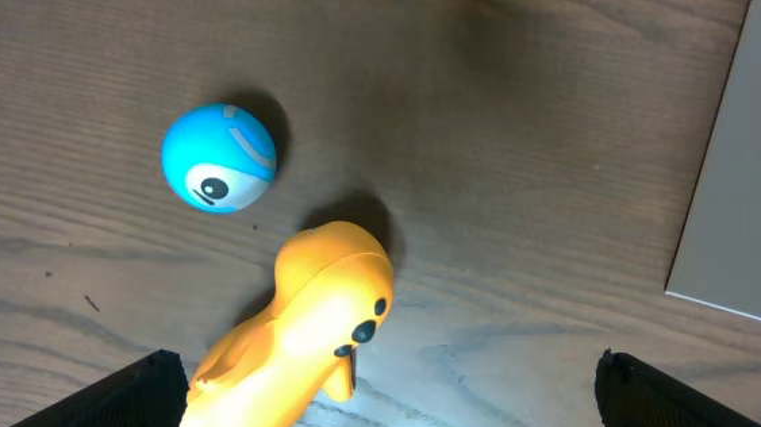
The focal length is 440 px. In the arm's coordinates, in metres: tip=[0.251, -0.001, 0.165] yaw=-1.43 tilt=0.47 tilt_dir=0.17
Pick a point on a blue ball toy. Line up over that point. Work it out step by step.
Blue ball toy: pixel (218, 158)
Where the gripper would land: (386, 294)
Error right in the picture ≈ -0.084 m
Error up in the picture ≈ 0.065 m
Picture right, in the arm's axes = (cos(yaw), sin(yaw)) = (cos(-1.43), sin(-1.43)) = (0.140, -0.990)
Picture up, in the arm's axes = (-sin(yaw), cos(yaw)) = (0.990, 0.140)
Move = error right × picture right + error up × picture up = -0.084 × (0.140, -0.990) + 0.065 × (0.990, 0.140) = (0.053, 0.092) m
New position = tip + move = (0.251, -0.001) + (0.053, 0.092) = (0.304, 0.091) m
Distance to move = √(0.053² + 0.092²) = 0.106 m
Lined up already (within 0.02 m)? 0.106 ≥ 0.02, so no
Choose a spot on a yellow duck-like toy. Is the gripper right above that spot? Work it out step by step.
Yellow duck-like toy: pixel (281, 357)
Where the gripper would land: (386, 294)
Error right in the picture ≈ -0.050 m
Error up in the picture ≈ -0.029 m
Picture right, in the arm's axes = (cos(yaw), sin(yaw)) = (cos(-1.43), sin(-1.43)) = (0.140, -0.990)
Picture up, in the arm's axes = (-sin(yaw), cos(yaw)) = (0.990, 0.140)
Move = error right × picture right + error up × picture up = -0.050 × (0.140, -0.990) + (-0.029) × (0.990, 0.140) = (-0.036, 0.045) m
New position = tip + move = (0.251, -0.001) + (-0.036, 0.045) = (0.215, 0.044) m
Distance to move = √((-0.036)² + 0.045²) = 0.058 m
Lined up (within 0.02 m)? 0.058 ≥ 0.02, so no
